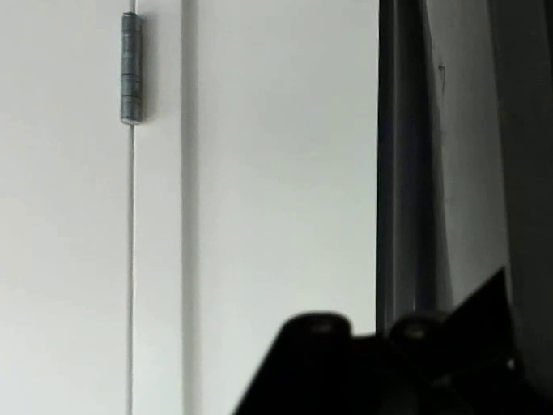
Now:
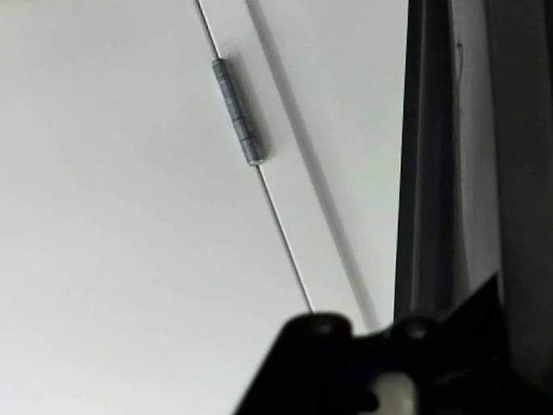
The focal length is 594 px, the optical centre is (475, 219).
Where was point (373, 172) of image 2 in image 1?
[248, 167]
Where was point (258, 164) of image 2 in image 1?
[133, 124]
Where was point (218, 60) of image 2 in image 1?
[130, 13]
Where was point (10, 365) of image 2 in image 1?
out of view
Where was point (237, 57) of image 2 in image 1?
[152, 17]
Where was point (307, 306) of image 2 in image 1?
[129, 277]
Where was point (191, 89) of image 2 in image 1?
[94, 31]
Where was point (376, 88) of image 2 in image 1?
[280, 89]
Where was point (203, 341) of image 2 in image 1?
[6, 279]
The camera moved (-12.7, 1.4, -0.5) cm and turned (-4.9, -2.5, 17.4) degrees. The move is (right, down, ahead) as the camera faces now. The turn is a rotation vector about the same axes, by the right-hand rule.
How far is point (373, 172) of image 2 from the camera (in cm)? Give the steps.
Same point in image 1: (248, 167)
Lens distortion: small
Corrected for the turn = (248, 167) rotated by (4.9, 2.5, -17.4) degrees = (263, 183)
Disparity in x = 263 − 373 = -110 px
Pixels from centre = 263 − 475 = -212 px
Depth = (focal length × move right − pixels from centre × move ahead) / disparity = (594 × (-12.7) − (-212) × (-0.5)) / (-110) = (-7543.8 − 106) / (-110) = -7649.8 / (-110) = 69.5 cm
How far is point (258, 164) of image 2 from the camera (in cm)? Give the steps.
Same point in image 1: (133, 124)
Lens distortion: small
Corrected for the turn = (133, 124) rotated by (4.9, 2.5, -17.4) degrees = (143, 177)
Disparity in x = 143 − 258 = -115 px
Pixels from centre = 143 − 475 = -332 px
Depth = (focal length × move right − pixels from centre × move ahead) / disparity = (594 × (-12.7) − (-332) × (-0.5)) / (-115) = (-7543.8 − 166) / (-115) = -7709.8 / (-115) = 67.0 cm
